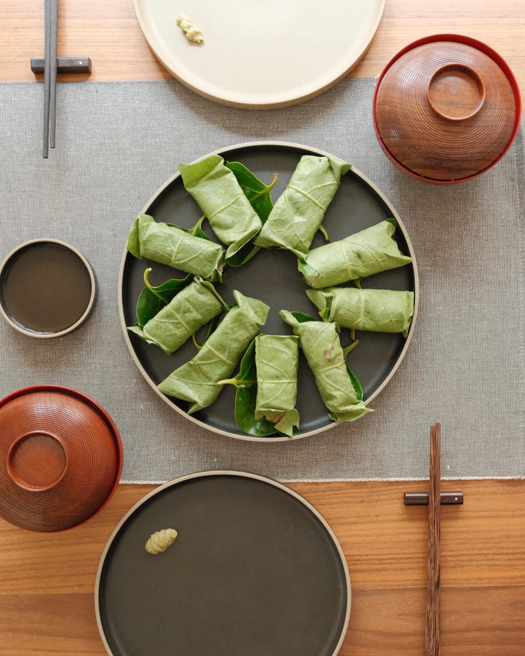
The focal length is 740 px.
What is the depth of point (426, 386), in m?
0.667
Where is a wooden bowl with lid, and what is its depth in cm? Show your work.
Position in the image: (446, 109)
Edges: (404, 169), (488, 47)
Size in pixels = √((488 - 404)² + (169 - 47)²) = 148 px
Real size ≈ 11.7 cm
Distance = focal length × real size / size in pixels = 740 × 11.7 / 148 = 58.5 cm
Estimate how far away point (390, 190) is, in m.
0.666
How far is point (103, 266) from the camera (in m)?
0.666
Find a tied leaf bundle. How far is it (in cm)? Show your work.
Position in the image: (217, 355)
Edges: (182, 398), (260, 301)
Size in pixels = √((260 - 182)² + (398 - 301)²) = 124 px
Real size ≈ 10.7 cm
Distance = focal length × real size / size in pixels = 740 × 10.7 / 124 = 63.9 cm
